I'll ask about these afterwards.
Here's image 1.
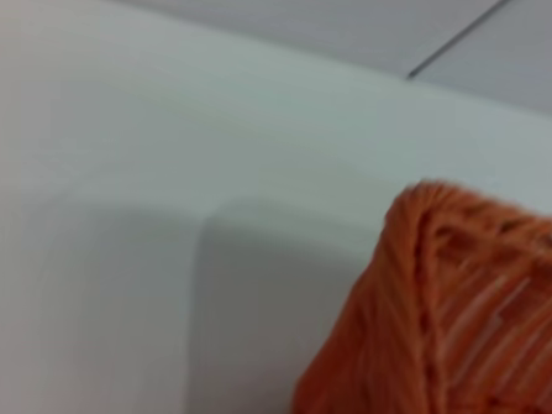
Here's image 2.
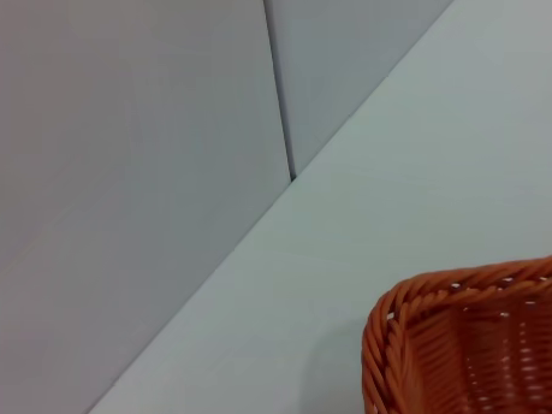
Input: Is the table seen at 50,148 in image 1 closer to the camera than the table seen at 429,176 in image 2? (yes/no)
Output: yes
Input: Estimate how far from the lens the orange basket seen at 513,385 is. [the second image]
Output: 35.2 centimeters
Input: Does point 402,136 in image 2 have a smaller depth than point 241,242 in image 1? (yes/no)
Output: no
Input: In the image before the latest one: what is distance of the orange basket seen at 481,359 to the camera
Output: 29.9 centimeters
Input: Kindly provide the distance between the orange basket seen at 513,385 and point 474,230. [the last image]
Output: 10.3 centimeters
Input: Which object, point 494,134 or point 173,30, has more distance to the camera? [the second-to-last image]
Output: point 494,134
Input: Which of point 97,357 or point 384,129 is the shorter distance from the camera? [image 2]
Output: point 97,357
